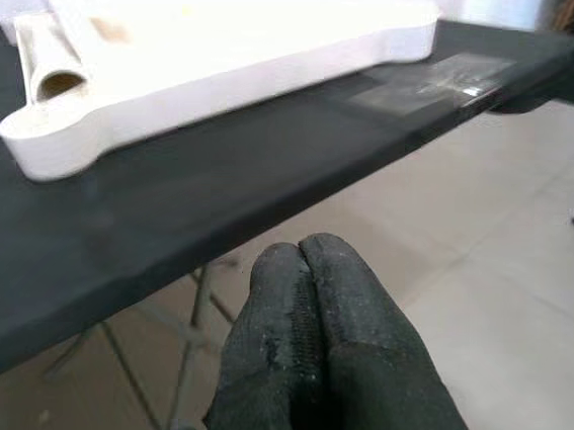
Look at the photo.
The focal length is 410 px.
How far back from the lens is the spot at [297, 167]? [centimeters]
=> 27.7 centimeters
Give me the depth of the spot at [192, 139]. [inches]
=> 12.1 inches
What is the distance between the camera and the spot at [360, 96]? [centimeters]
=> 36.3 centimeters
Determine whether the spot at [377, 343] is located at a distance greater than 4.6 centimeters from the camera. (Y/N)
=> Y
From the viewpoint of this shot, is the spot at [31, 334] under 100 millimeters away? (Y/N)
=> N
